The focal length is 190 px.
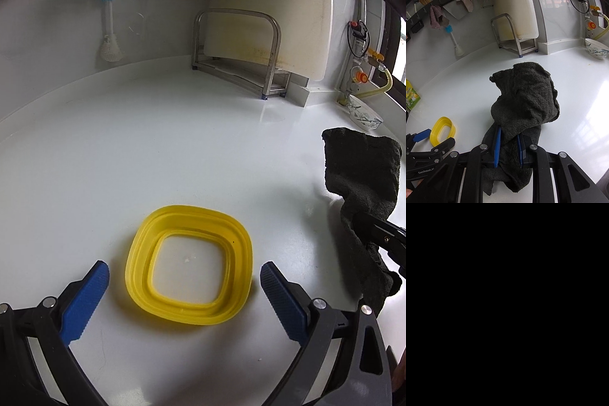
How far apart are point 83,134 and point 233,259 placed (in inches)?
8.84

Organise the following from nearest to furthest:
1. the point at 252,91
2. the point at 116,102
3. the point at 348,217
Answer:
the point at 348,217 < the point at 116,102 < the point at 252,91

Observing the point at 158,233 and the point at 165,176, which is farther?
the point at 165,176

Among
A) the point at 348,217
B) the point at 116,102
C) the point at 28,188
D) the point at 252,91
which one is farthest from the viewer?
the point at 252,91

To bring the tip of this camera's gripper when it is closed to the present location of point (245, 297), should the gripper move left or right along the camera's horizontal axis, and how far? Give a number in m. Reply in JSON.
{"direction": "right", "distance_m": 0.038}

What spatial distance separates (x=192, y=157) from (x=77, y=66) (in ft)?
1.012

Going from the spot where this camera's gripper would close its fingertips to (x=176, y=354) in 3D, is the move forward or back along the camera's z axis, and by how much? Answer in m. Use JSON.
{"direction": "back", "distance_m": 0.044}

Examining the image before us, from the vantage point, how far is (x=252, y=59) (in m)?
0.269

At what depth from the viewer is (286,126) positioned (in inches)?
9.77

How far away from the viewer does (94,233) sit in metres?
0.125

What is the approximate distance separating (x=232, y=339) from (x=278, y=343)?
32 millimetres

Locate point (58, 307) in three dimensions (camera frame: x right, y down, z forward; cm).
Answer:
(-6.0, 4.4, 5.5)

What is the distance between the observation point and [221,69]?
33.1 centimetres

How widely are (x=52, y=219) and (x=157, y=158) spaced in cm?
11.3

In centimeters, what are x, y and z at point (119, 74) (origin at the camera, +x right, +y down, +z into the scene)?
(-16.0, -26.2, 29.6)

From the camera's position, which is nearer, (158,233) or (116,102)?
(158,233)

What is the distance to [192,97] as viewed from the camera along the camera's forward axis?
27.1 centimetres

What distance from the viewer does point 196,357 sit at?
0.085 meters

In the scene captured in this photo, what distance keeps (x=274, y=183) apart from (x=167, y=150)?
10.9cm

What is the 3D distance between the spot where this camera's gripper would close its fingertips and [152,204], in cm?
5.0

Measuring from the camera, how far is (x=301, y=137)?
23.6 centimetres

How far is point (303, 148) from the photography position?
22.0 centimetres

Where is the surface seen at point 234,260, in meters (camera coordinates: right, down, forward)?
(0.021, 0.037, 0.120)

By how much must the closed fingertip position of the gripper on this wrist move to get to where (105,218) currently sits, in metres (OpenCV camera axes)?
(-0.063, -0.028, 0.004)

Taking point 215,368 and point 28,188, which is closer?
point 215,368

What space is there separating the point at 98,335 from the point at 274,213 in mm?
158

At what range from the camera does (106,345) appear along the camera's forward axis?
0.081m
